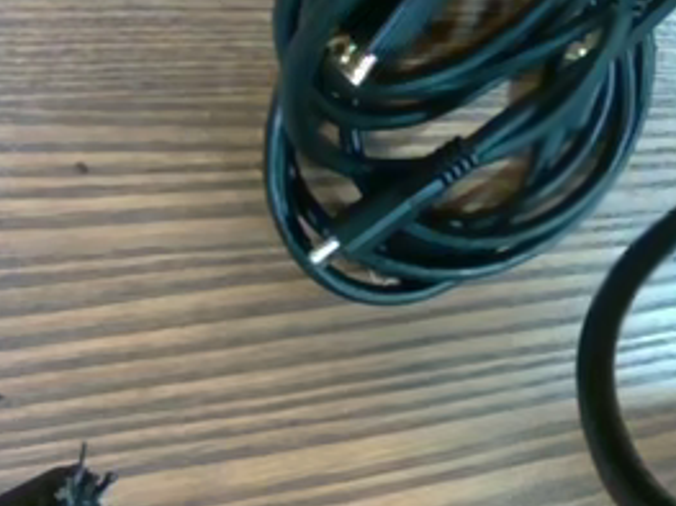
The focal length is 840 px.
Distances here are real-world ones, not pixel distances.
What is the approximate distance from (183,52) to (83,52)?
0.066ft

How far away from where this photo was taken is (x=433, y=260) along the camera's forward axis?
22.0cm

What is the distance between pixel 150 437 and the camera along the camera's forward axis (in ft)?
0.761

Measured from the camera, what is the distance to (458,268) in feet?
0.729

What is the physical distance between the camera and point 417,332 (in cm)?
24.1

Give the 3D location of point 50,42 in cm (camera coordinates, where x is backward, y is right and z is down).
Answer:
(-18.7, -5.8, -4.4)

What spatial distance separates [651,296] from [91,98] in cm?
17.5

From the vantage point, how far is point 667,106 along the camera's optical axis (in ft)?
0.760

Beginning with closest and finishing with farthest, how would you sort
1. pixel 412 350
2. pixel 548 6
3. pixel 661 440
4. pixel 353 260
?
pixel 548 6
pixel 353 260
pixel 412 350
pixel 661 440

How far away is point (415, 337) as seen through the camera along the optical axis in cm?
24.1

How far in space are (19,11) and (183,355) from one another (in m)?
0.089

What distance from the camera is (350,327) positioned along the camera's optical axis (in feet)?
0.769

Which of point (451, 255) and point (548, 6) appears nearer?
point (548, 6)

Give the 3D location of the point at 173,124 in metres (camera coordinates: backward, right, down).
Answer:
(-0.200, -0.036, -0.029)

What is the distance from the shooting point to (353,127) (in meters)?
0.191

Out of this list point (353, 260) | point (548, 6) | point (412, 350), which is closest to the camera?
point (548, 6)

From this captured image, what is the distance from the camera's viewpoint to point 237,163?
20.7 centimetres

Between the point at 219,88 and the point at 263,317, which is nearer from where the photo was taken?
the point at 219,88

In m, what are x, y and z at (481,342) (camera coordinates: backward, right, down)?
(-0.249, 0.043, 0.027)

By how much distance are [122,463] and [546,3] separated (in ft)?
0.520

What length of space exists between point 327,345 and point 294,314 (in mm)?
14

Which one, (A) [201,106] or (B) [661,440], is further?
(B) [661,440]

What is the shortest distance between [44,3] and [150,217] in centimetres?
5.1
